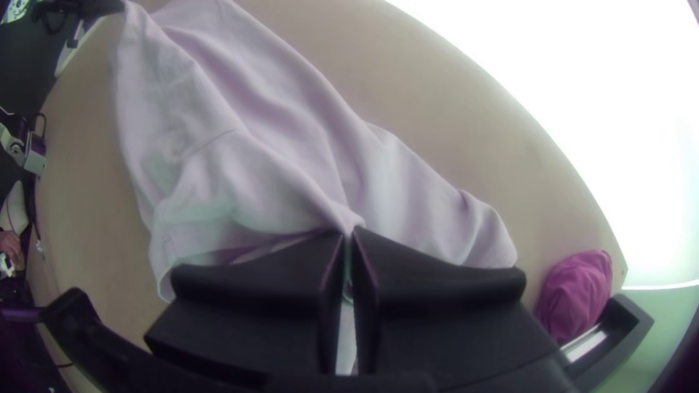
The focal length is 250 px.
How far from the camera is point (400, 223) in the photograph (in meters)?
0.169

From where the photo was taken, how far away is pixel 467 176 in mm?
212

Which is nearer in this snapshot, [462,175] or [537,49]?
[462,175]

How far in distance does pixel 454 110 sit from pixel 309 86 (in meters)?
0.142

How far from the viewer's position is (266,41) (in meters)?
0.234

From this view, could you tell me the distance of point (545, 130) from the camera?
22.8 centimetres

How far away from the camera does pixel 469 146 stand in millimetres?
220

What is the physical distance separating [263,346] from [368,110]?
8.51 inches

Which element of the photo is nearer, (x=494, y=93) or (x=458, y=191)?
(x=458, y=191)

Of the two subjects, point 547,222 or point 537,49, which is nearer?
point 547,222

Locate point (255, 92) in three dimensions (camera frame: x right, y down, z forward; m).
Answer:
(-0.084, -0.066, 0.204)

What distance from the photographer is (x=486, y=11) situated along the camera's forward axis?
11.34 inches

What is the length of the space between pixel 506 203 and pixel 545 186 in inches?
2.44

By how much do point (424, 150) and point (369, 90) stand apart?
7.7cm

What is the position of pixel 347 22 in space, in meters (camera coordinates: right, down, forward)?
(-0.003, -0.171, 0.261)

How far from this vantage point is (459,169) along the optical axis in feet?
0.702

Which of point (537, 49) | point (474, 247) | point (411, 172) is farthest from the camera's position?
point (537, 49)

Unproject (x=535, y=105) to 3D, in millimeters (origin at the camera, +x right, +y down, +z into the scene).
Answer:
(226, -75, 237)

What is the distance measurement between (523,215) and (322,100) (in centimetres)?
22.1

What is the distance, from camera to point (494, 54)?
256 millimetres

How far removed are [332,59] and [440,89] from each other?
11.7 centimetres

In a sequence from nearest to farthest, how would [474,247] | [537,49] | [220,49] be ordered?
1. [474,247]
2. [220,49]
3. [537,49]

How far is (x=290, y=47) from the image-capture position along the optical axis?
0.753 feet
